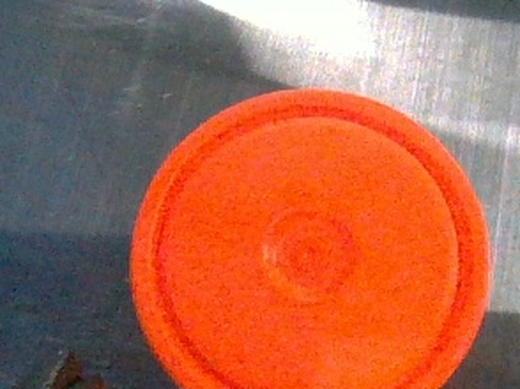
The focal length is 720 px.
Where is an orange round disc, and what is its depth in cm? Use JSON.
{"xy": [312, 274], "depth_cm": 9.1}
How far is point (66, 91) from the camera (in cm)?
18.5
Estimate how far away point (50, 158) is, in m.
0.18
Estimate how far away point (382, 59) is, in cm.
18.8
